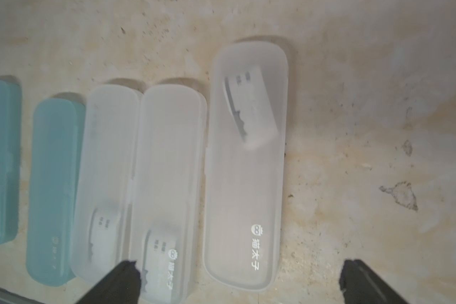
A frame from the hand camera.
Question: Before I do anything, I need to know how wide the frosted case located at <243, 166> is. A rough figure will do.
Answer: The frosted case located at <243, 166>: about 8 cm.

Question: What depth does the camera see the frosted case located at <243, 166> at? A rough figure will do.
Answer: That's 24 cm.

